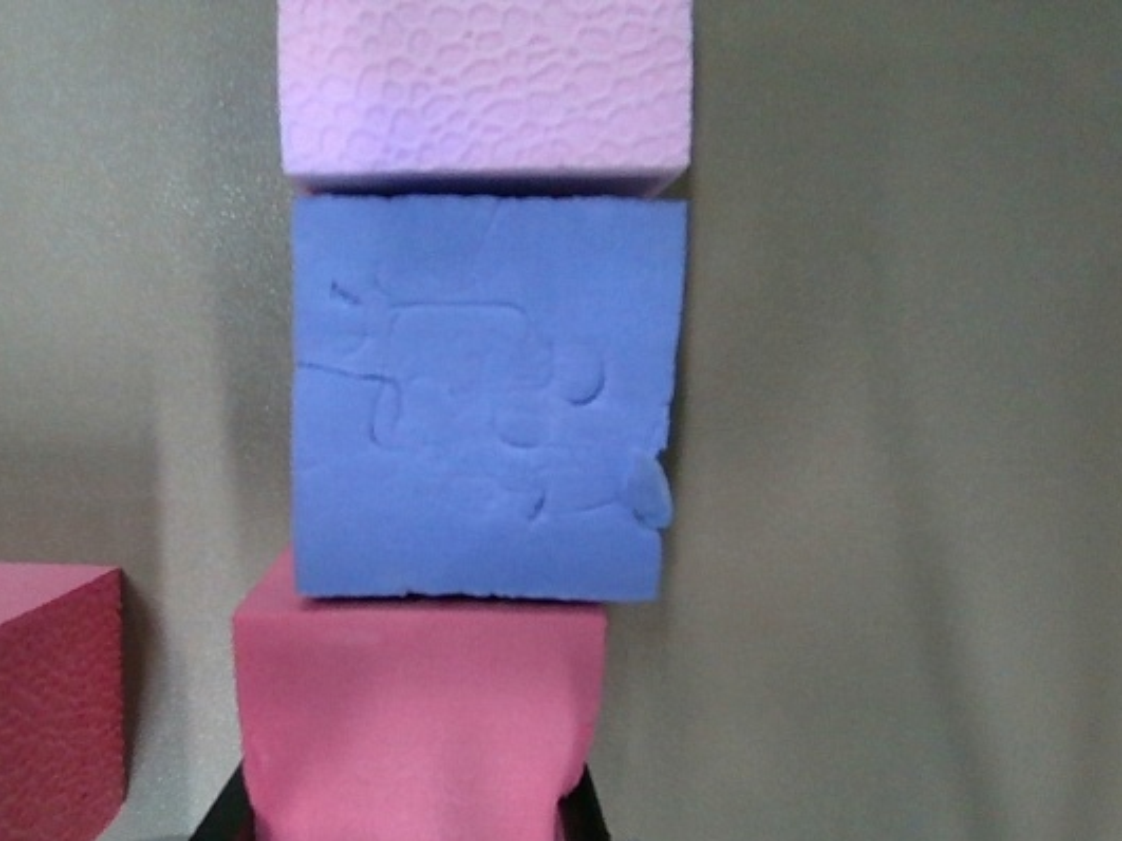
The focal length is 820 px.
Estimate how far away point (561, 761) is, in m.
0.13
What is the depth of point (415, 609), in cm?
12.8
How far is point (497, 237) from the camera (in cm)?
12.3
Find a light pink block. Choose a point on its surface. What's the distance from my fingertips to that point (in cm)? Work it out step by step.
Where the fingertips would meet: pixel (413, 826), depth ≈ 16.4 cm
Light pink block: pixel (419, 730), depth ≈ 13.0 cm
Ahead = object depth - fingertip depth = 13.0 - 16.4 = -3.4 cm
Right of the fingertips ≈ 0.3 cm
Down from the fingertips ≈ -2.8 cm
Distance = sqrt(ahead^2 + right^2 + down^2) = sqrt((-3.4)^2 + 0.3^2 + (-2.8)^2) = 4.4 cm
